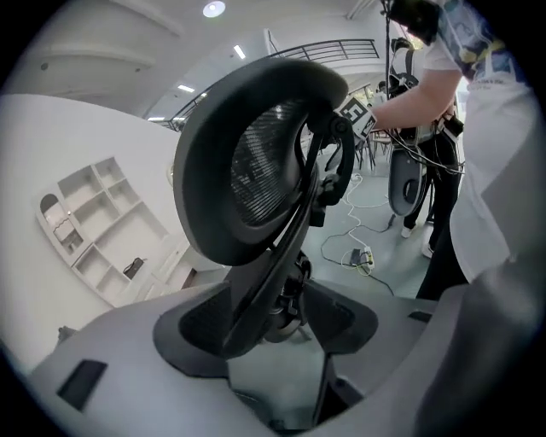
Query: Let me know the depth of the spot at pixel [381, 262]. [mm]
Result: 814 mm
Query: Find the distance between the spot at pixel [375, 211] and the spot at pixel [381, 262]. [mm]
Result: 652 mm
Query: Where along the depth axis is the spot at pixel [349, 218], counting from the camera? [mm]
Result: 1316 mm
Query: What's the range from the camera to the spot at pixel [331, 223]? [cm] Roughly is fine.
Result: 138 cm
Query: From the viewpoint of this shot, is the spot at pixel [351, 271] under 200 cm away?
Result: Yep
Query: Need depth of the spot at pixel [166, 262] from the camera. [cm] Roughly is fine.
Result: 84 cm
